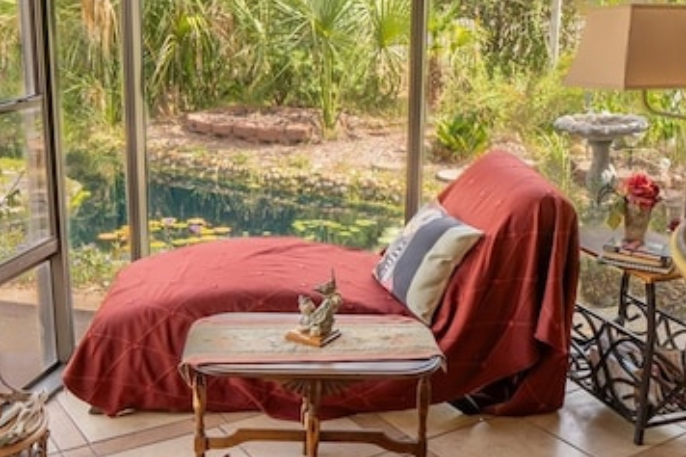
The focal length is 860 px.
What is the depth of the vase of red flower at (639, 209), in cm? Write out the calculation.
Edge pixels: (642, 172), (636, 247)
Real size: about 27.7 cm
Apparent size = sqrt((642 - 636)^2 + (247 - 172)^2) = 75 px
Depth = focal length * real size / apparent size = 860 * 27.7 / 75 = 317.6 cm
